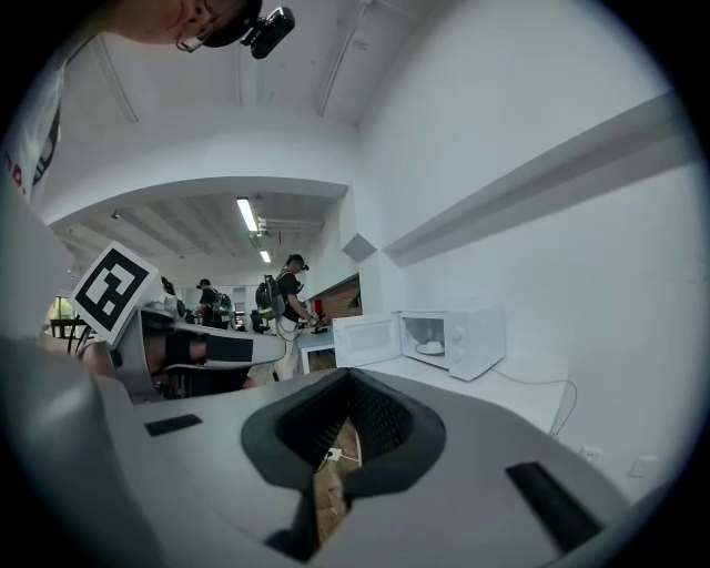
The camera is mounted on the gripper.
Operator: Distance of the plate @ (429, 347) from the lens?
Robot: 0.735 meters
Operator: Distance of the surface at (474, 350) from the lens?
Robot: 0.479 meters
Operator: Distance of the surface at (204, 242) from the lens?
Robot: 3.979 meters
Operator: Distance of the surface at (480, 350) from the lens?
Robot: 0.491 meters
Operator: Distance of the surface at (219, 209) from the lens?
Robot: 2.829 meters
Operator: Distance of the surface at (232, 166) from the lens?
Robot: 1.054 meters
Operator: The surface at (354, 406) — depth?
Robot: 0.098 meters
